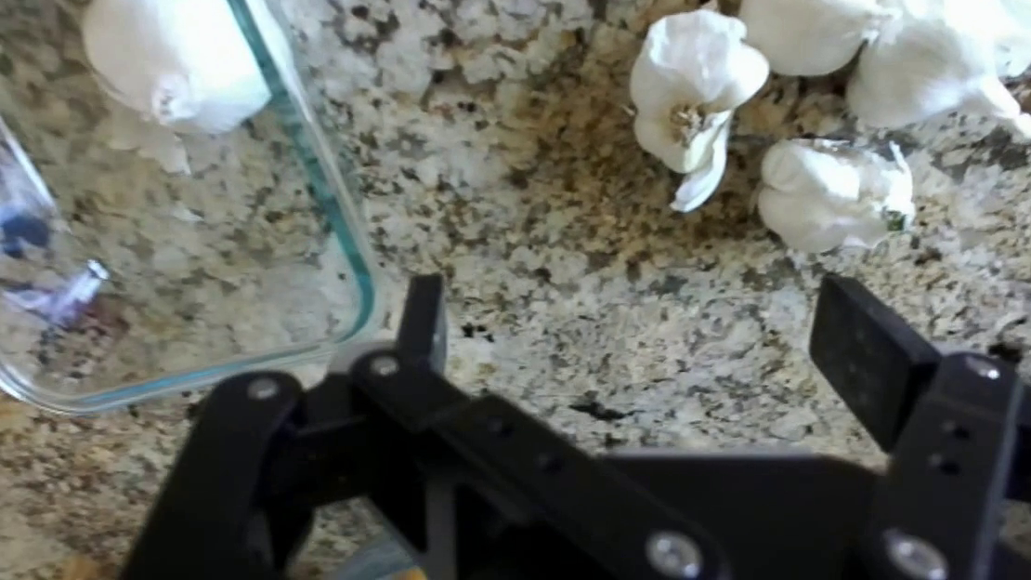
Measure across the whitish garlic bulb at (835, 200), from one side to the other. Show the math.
Real size ~ 3.8 cm
Edge pixels: (835, 141), (835, 246)
Apparent size = 246 - 141 = 105 px
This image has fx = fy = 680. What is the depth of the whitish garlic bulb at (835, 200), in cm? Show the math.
Depth = focal length * real size / apparent size = 680 * 3.8 / 105 = 24.6 cm
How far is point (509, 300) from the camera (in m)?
0.311
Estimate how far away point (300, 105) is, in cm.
27.2
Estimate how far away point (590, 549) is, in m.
0.070
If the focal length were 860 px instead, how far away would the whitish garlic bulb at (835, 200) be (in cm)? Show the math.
Depth = focal length * real size / apparent size = 860 * 3.8 / 105 = 31.1 cm
